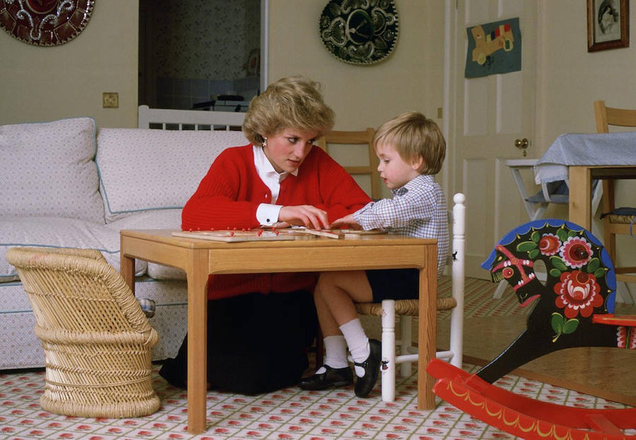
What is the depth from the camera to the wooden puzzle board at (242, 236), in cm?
184.3
